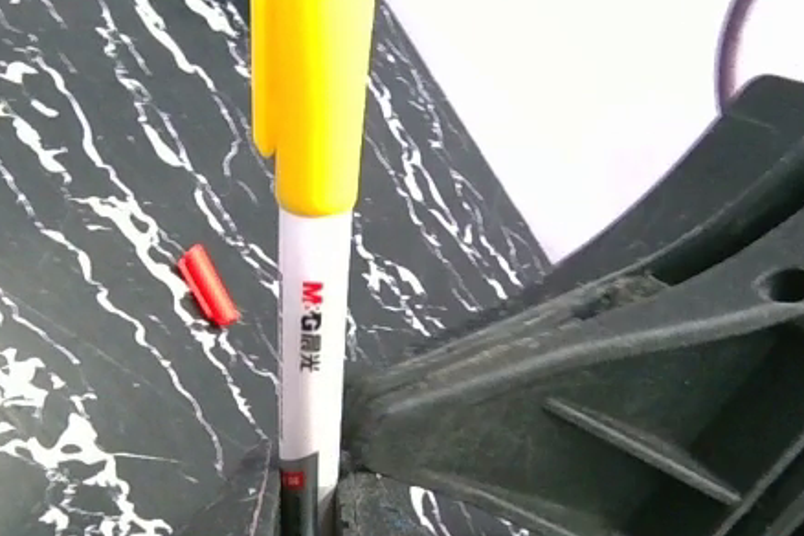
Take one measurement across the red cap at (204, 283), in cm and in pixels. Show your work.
Actual size ≈ 4.1 cm
Edge pixels: (187, 251), (226, 324)
Apparent size = √((226 - 187)² + (324 - 251)²) = 83 px
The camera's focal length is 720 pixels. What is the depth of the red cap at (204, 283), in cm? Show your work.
Depth = focal length × actual size / apparent size = 720 × 4.1 / 83 = 35.6 cm
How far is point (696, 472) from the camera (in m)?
0.138
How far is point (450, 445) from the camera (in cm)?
12.3
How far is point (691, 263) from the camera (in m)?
0.144
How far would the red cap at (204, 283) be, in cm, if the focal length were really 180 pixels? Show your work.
Depth = focal length × actual size / apparent size = 180 × 4.1 / 83 = 8.9 cm
